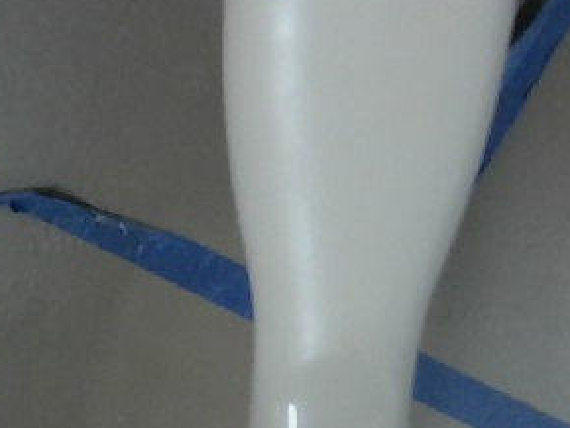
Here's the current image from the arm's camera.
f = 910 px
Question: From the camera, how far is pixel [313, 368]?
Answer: approx. 4.9 inches

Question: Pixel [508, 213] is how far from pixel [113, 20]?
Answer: approx. 3.3 inches

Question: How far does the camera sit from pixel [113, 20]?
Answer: approx. 6.7 inches

